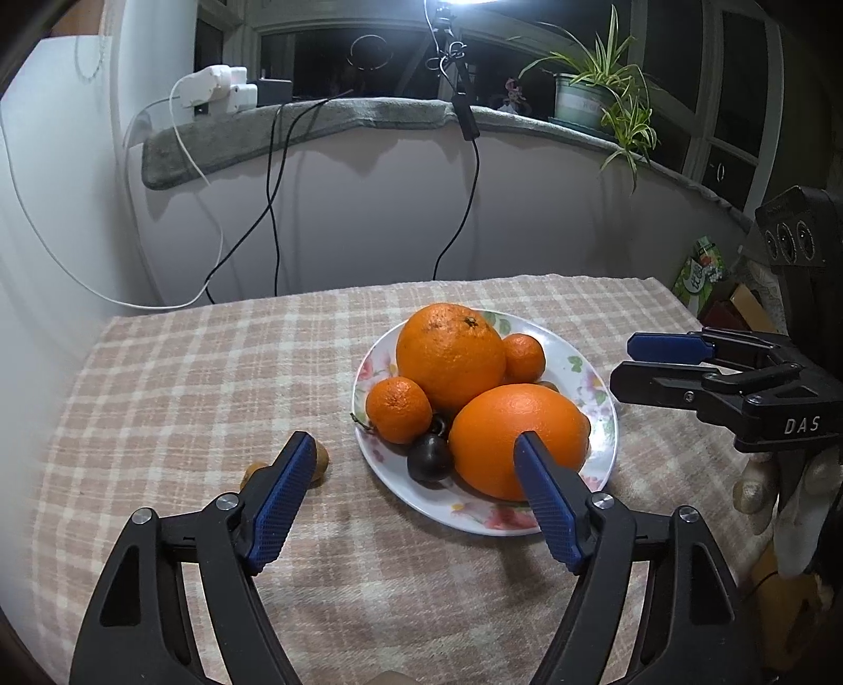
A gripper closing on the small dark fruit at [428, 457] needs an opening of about 23 mm.
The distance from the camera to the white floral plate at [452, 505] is 154 mm.
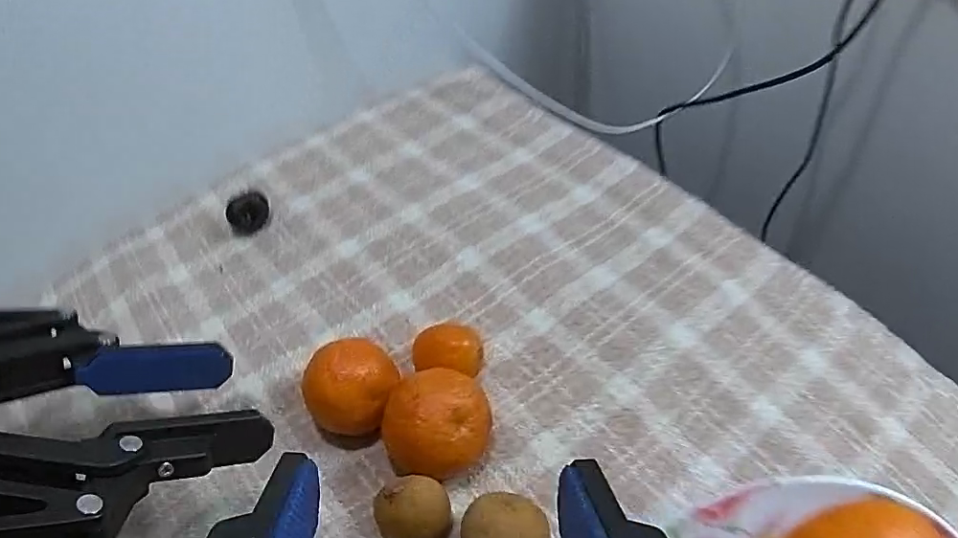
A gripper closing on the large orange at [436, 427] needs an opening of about 37 mm.
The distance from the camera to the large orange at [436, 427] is 195 mm.
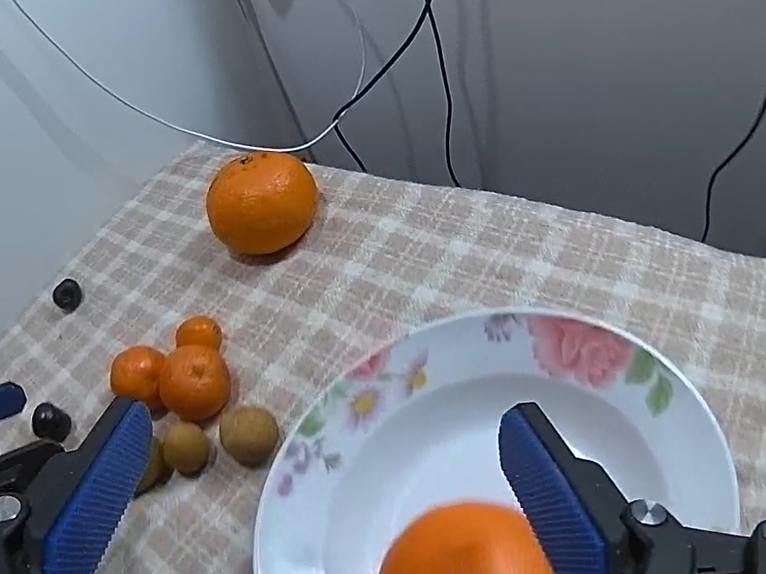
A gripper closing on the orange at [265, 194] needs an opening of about 71 mm.
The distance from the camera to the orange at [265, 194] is 304 mm.
